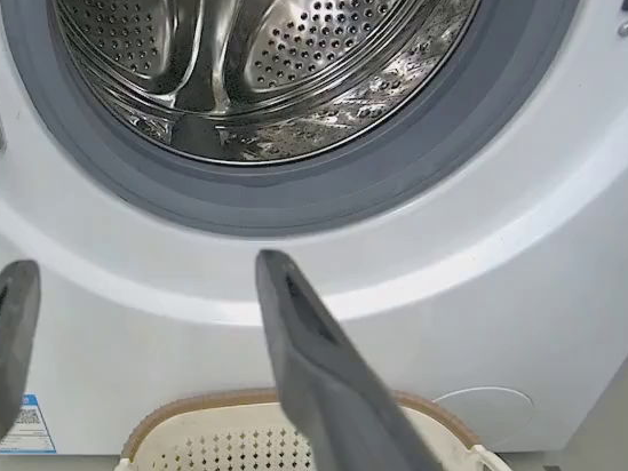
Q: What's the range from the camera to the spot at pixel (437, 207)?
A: 45.1 centimeters or so.
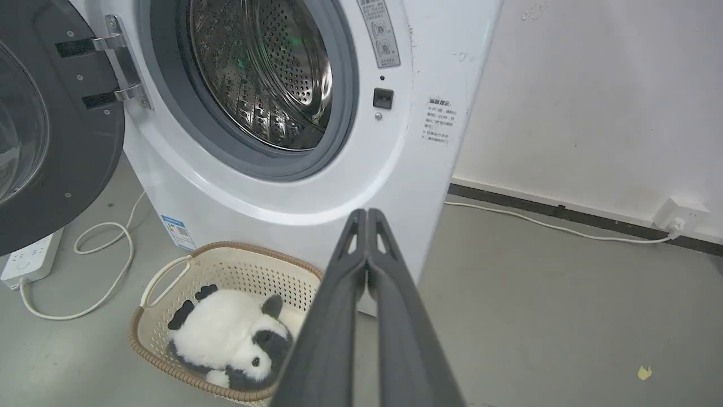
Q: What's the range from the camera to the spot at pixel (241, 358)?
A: 45.0 centimeters or so.
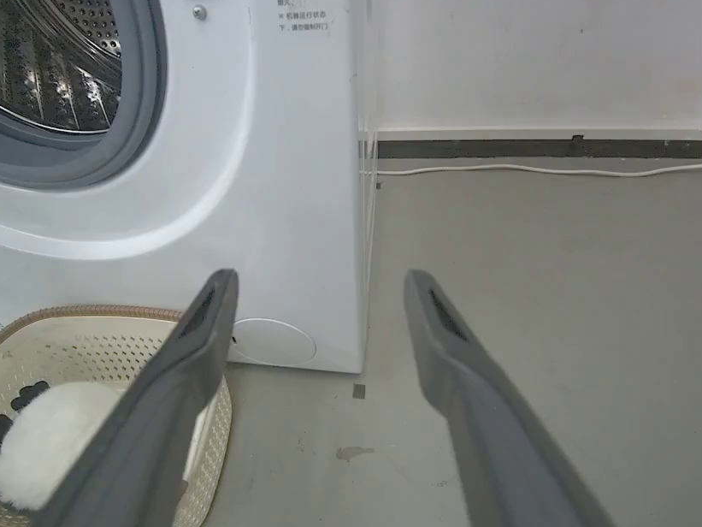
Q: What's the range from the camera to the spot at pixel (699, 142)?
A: 82.7 centimeters or so.
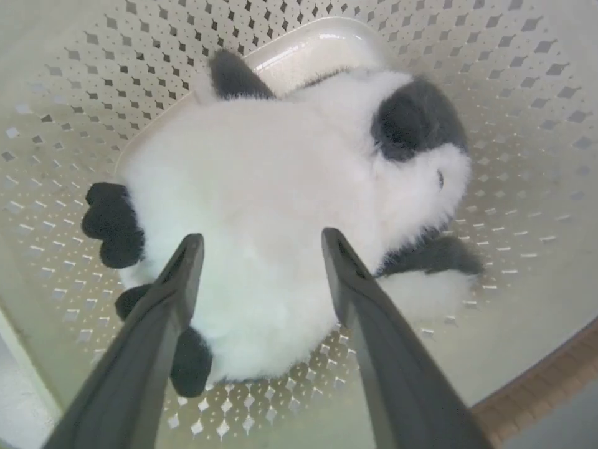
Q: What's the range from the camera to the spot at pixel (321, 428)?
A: 13.2 centimeters or so.
